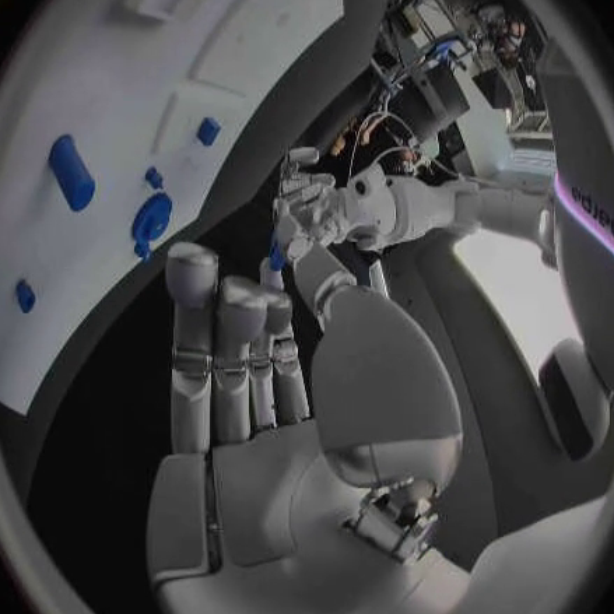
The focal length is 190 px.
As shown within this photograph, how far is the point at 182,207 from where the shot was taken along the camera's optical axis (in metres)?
0.24

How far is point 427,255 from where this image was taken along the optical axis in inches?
76.34

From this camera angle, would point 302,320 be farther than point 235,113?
Yes

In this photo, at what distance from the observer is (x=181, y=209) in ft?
0.78

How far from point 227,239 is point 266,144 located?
60.8cm

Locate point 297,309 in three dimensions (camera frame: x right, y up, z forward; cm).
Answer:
(-5.5, -1.3, 107.5)

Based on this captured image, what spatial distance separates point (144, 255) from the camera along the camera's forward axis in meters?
0.19

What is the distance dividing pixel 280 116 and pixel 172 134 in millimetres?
268

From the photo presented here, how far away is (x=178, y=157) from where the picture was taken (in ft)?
0.49

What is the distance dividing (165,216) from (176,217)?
0.07 m

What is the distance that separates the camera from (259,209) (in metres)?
1.17

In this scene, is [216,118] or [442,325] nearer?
[216,118]

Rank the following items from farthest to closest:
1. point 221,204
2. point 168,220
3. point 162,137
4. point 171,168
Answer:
point 221,204 > point 168,220 > point 171,168 > point 162,137

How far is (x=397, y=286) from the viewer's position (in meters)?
2.07

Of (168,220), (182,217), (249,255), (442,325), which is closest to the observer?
(168,220)

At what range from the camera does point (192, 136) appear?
0.464ft

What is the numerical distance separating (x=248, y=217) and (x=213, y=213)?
0.70 metres

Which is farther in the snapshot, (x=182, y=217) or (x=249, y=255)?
(x=249, y=255)

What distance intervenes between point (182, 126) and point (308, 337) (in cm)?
101.5

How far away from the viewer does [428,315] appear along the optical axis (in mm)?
1608

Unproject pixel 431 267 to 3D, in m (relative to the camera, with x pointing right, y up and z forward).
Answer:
(1.377, 0.354, 1.816)

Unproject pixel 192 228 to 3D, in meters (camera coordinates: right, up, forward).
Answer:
(-0.251, 0.139, 0.358)

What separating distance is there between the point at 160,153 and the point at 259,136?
0.790 ft
